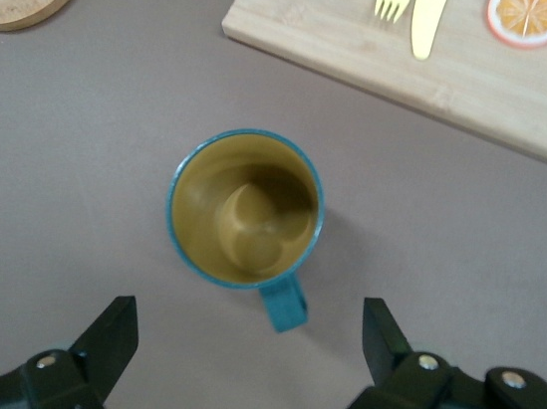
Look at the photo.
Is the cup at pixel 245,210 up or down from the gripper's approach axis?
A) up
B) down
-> A
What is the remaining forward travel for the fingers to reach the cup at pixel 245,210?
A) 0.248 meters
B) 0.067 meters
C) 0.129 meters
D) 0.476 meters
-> C
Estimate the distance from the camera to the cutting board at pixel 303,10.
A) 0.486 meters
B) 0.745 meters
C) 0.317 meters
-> C
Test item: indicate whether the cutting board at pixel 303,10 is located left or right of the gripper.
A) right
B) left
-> A
